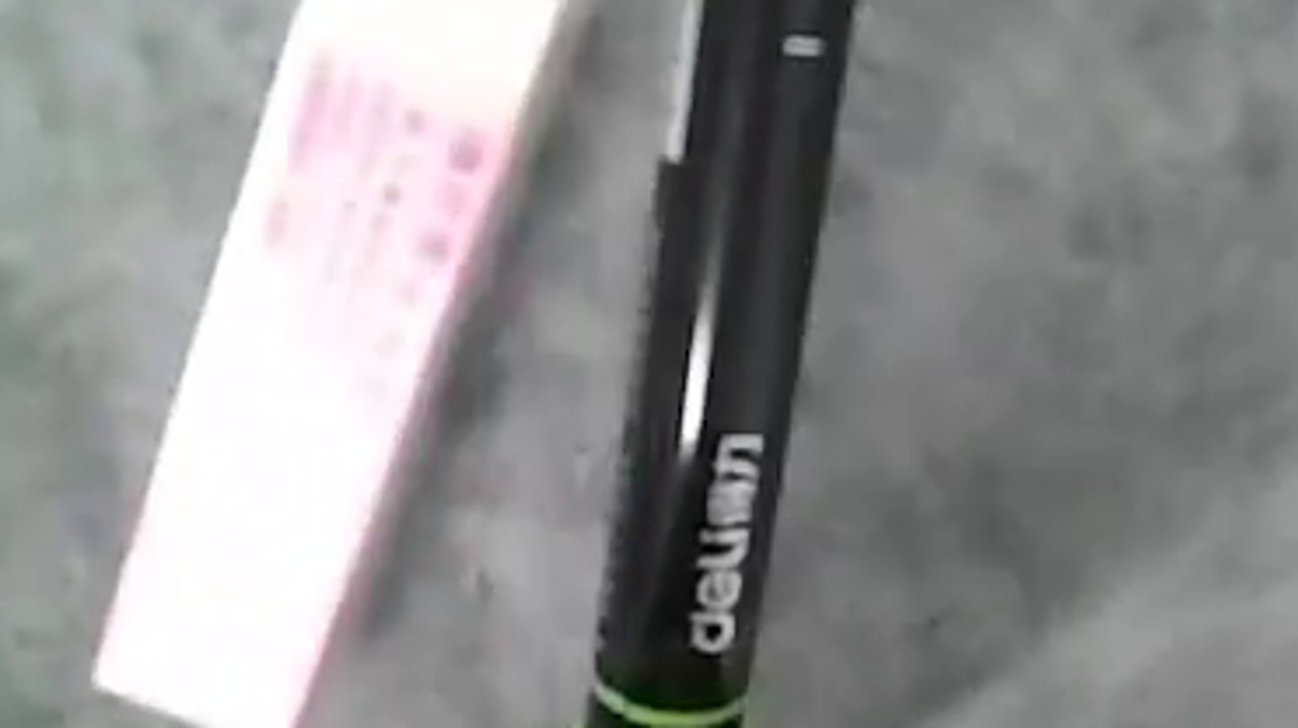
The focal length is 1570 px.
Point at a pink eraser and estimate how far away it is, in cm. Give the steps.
Position in the image: (337, 316)
Endpoints: (207, 295), (443, 374)
Apparent size = √((443 − 207)² + (374 − 295)²) = 249 px
True size ≈ 1.7 cm
Depth = focal length × true size ÷ apparent size = 1570 × 1.7 ÷ 249 = 10.7 cm
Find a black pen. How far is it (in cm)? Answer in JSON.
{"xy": [757, 166], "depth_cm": 10.0}
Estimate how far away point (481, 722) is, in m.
0.14
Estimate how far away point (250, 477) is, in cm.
11.6
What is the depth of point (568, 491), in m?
0.13
